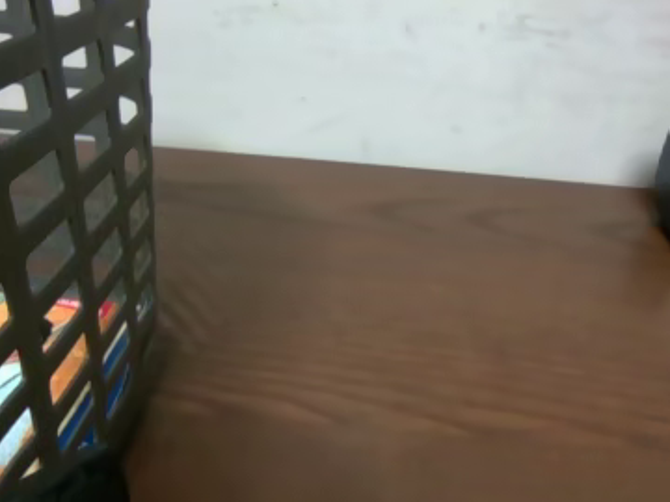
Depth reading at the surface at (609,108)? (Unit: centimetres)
~55.0 cm

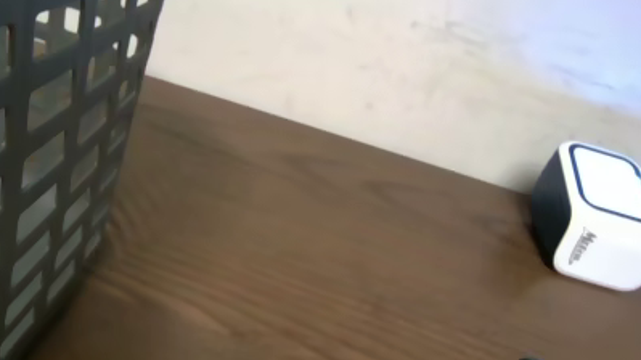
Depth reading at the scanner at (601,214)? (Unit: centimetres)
~48.2 cm

